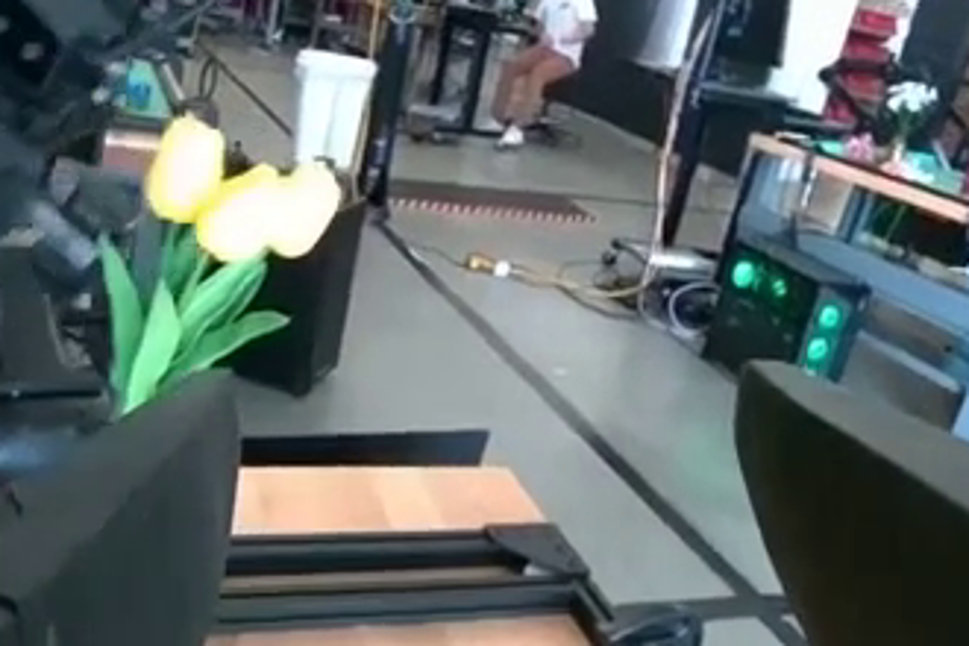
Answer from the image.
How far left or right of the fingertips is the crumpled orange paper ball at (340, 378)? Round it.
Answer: No crumpled orange paper ball in view.
